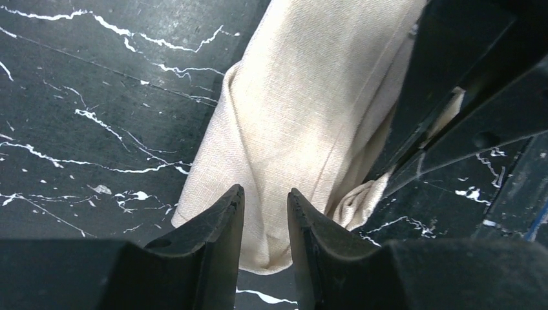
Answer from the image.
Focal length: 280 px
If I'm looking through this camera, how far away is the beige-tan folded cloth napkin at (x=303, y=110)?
Approximately 171mm.
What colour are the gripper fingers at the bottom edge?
Black
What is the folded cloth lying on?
The cloth is lying on a dark marble-patterned surface.
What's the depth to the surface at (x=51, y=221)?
Depth: 165mm.
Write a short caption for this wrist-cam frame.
A gripper reaches over a folded beige cloth on a dark surface with white veins.
